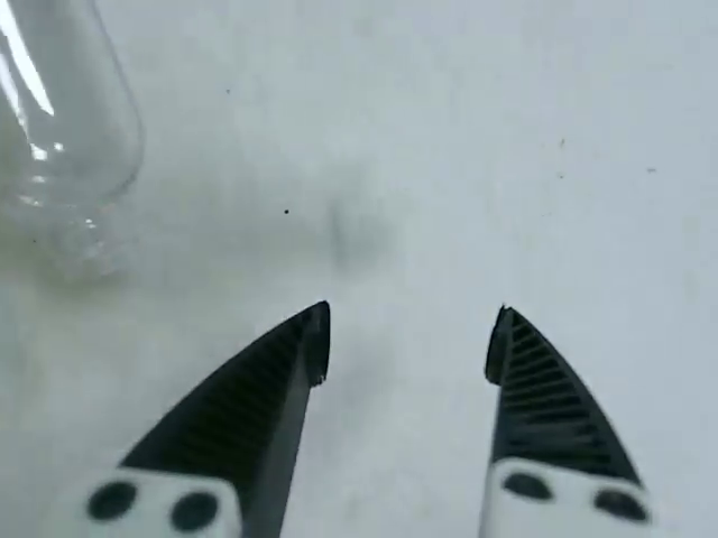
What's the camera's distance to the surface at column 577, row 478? about 7.7 cm
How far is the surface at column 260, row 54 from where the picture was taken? about 14.9 cm
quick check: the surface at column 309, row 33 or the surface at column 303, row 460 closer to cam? the surface at column 309, row 33
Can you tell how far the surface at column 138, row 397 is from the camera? about 16.0 cm
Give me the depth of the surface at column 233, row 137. about 15.2 cm
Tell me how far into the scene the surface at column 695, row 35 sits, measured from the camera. about 17.0 cm
